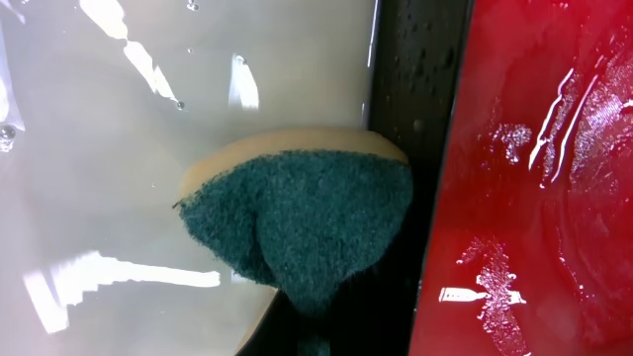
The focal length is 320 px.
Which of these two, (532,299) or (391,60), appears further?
(532,299)

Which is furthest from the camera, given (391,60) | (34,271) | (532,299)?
(532,299)

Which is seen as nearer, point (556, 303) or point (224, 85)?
point (224, 85)

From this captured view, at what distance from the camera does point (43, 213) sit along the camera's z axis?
0.104 meters

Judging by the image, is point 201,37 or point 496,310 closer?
point 201,37

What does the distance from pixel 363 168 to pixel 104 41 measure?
0.082 meters

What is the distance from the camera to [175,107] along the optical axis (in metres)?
0.097

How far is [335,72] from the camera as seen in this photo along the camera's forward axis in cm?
9.7

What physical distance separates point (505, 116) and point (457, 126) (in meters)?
0.017

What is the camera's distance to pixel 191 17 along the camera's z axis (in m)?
0.090

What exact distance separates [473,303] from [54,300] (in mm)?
157

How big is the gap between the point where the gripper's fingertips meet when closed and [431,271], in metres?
0.052

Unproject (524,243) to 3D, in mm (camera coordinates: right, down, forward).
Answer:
(79, 25, 122)

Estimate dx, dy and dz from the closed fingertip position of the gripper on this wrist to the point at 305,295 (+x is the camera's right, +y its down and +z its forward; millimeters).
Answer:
(-2, -6, -19)

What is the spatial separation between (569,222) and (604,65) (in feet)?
0.183

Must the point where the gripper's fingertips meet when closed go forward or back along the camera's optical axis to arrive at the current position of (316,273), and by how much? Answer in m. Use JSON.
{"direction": "back", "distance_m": 0.019}

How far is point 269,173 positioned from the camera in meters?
0.074

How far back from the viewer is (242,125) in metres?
0.100

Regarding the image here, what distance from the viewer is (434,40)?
0.072m

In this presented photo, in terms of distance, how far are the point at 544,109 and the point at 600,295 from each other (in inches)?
3.40

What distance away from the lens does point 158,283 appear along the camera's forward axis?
114 millimetres

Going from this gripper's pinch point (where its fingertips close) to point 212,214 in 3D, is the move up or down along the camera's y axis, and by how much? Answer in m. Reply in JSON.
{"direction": "up", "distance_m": 0.026}

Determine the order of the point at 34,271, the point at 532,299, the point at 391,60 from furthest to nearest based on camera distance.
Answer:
the point at 532,299
the point at 34,271
the point at 391,60

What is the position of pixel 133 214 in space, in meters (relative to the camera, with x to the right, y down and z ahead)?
(-0.061, 0.012, 0.106)

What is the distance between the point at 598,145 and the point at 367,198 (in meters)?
0.096

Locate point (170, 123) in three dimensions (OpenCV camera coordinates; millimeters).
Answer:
(-45, -17, 98)

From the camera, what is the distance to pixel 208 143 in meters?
0.101
